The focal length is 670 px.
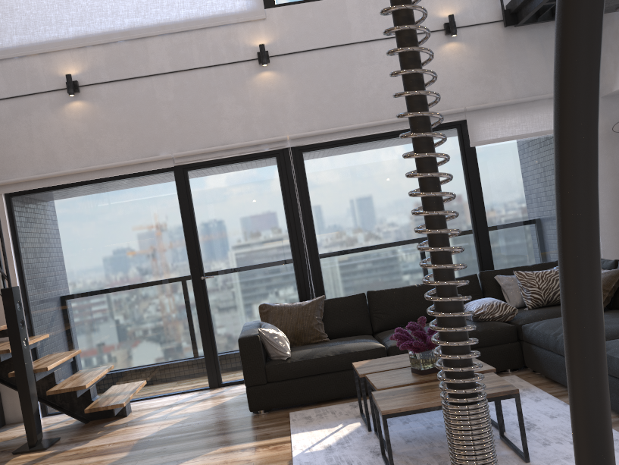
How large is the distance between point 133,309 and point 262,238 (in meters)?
1.33

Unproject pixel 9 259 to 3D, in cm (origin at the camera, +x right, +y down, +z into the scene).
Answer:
(-268, 24, 594)

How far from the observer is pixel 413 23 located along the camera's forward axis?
354 millimetres

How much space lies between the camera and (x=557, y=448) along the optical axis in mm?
3251

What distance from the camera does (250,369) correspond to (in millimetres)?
4808

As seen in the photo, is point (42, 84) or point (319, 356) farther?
point (42, 84)

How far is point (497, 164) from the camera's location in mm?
6252

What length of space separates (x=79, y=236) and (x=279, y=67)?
2360mm

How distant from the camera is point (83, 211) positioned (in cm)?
605

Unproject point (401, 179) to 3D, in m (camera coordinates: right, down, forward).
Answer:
(0.85, -0.48, 6.20)

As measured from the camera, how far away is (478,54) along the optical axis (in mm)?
6176

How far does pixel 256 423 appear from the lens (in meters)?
4.60

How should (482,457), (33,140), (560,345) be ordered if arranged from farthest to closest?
1. (33,140)
2. (560,345)
3. (482,457)

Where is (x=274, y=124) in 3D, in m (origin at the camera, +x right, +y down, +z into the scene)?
(-0.31, -0.97, 6.07)

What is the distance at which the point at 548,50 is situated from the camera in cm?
620

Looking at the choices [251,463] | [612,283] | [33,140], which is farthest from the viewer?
[33,140]

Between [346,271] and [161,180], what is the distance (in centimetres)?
188

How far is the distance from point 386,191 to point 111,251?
2559 mm

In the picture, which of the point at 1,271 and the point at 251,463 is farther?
the point at 1,271

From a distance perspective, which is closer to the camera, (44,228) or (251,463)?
(251,463)

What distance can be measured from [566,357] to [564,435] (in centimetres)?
359

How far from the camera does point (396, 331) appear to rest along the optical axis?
380 cm

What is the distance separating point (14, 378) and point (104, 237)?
1430 mm
